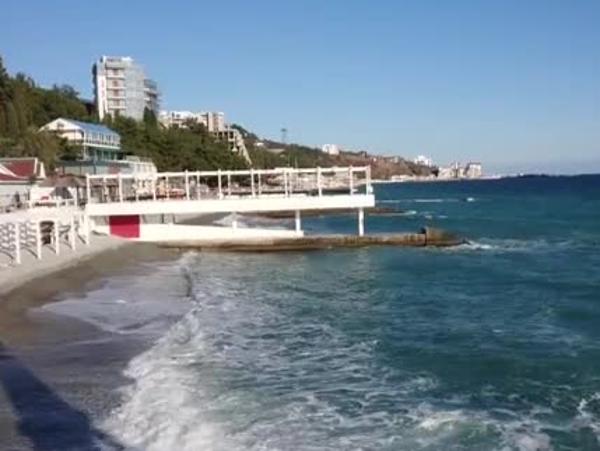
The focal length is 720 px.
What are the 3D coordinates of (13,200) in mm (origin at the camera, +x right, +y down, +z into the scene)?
(-17588, -1502, 45377)

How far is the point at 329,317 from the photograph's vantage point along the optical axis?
68.0ft

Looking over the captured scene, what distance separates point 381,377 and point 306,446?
13.1ft

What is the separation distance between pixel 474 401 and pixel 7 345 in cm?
1038

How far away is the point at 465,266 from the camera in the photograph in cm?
3208

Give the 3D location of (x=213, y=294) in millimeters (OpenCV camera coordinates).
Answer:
(-3014, 2419, 25294)

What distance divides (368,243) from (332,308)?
2009cm

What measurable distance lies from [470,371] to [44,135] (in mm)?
75510

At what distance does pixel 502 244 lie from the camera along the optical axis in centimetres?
4322

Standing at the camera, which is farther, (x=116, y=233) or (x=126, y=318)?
(x=116, y=233)

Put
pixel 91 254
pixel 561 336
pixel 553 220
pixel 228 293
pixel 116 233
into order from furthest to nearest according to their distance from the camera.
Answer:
pixel 553 220, pixel 116 233, pixel 91 254, pixel 228 293, pixel 561 336

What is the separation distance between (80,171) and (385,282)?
5571cm

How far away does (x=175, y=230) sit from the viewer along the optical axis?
43897 millimetres

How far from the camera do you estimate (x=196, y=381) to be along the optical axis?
1360 centimetres

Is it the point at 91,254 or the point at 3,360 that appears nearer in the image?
the point at 3,360

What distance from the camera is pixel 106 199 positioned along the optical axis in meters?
50.5

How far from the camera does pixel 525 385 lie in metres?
13.0

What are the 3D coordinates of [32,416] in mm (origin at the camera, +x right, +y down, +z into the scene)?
(-4082, 2927, 11278)

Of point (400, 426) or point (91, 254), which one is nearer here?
point (400, 426)

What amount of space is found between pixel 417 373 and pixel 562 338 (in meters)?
4.86

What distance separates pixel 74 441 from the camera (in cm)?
1020

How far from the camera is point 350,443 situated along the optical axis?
33.9 ft

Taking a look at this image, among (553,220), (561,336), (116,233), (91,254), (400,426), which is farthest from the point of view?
(553,220)
